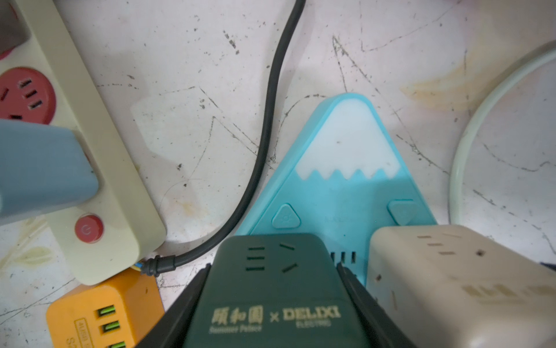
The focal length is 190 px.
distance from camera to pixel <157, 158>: 149 mm.
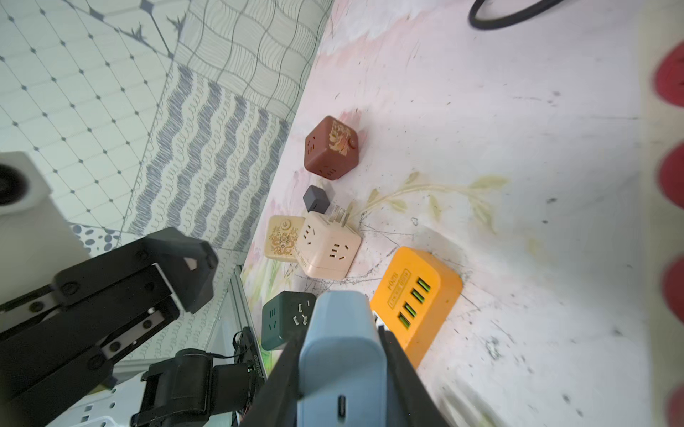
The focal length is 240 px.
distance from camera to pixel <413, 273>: 190 mm.
